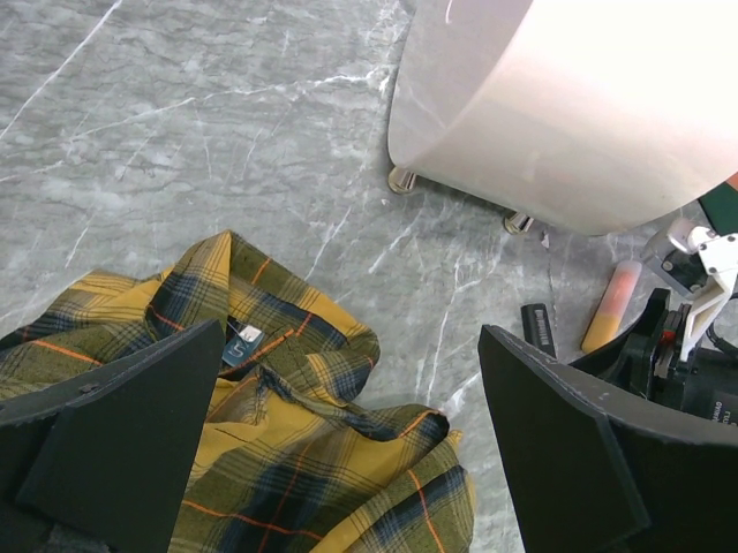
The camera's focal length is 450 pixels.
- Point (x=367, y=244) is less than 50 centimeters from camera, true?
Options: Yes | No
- Yes
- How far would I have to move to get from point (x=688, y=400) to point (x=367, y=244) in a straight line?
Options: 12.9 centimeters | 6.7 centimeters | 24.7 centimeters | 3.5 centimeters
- 24.7 centimeters
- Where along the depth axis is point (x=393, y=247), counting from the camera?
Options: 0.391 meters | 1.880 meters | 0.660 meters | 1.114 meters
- 0.391 meters
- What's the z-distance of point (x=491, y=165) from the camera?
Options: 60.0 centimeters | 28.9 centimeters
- 28.9 centimeters
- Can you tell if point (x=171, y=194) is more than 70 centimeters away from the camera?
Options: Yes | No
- No
